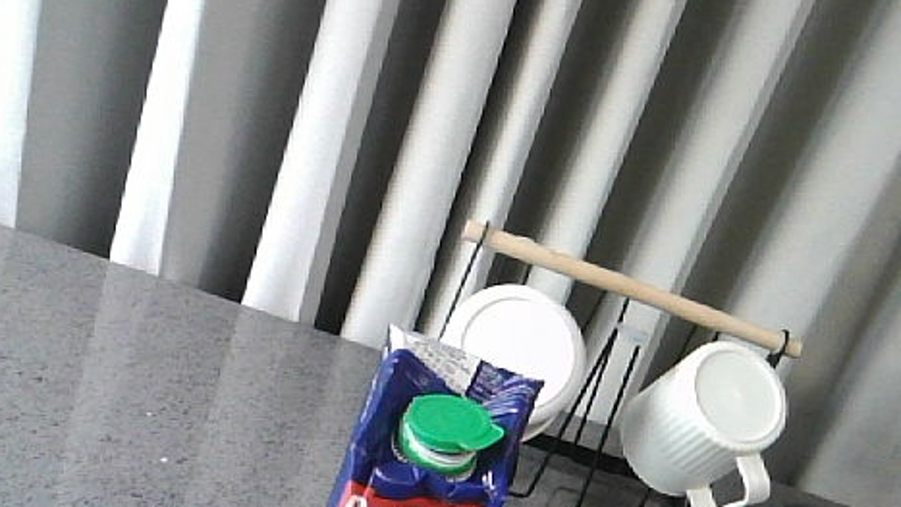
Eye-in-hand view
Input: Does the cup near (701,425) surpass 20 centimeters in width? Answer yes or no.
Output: no
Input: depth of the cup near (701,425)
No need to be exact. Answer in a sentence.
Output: The cup near (701,425) sits 59 centimeters from the camera.
